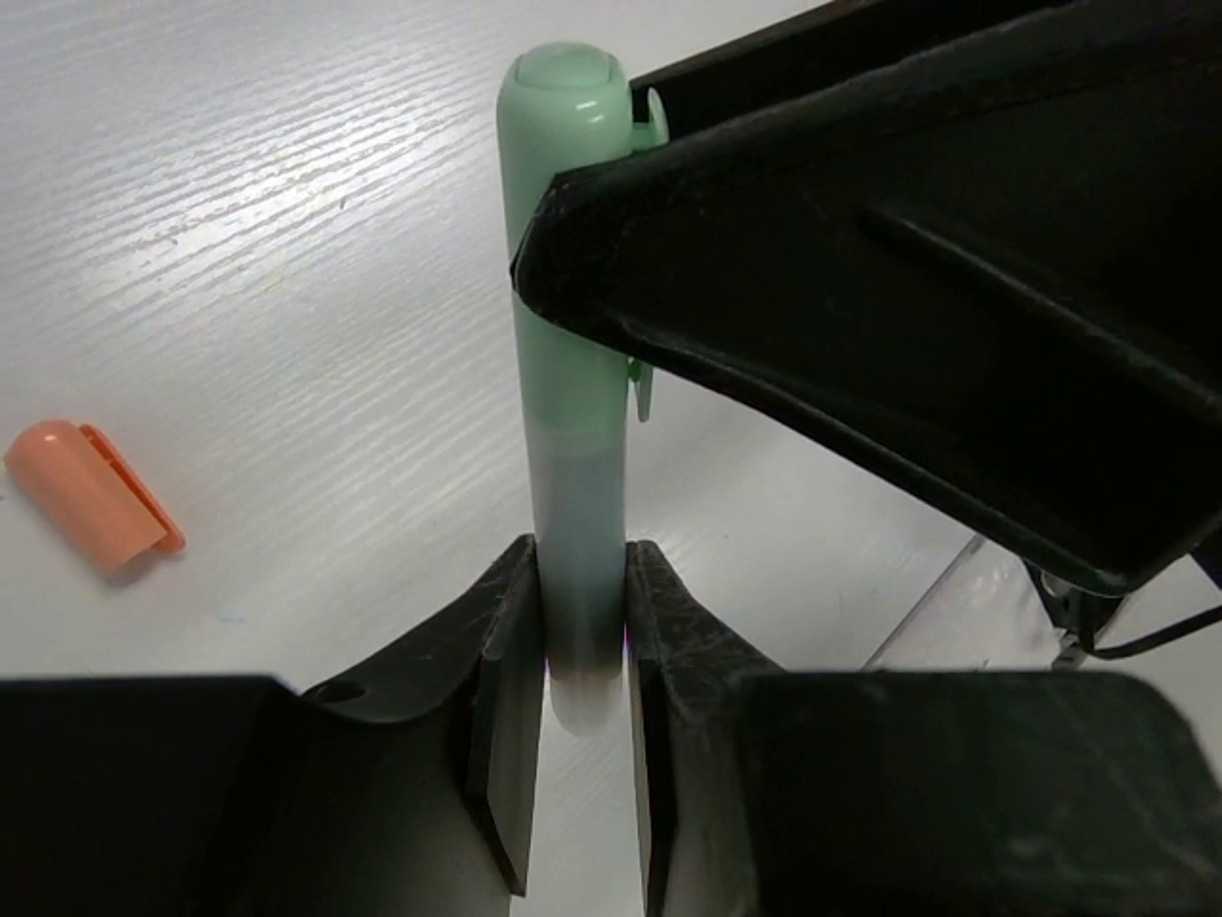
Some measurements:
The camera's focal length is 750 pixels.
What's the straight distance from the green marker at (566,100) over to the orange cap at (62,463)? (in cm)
17.1
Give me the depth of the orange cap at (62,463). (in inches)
7.1
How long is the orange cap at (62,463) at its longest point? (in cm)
3.9
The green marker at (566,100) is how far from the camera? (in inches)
3.1
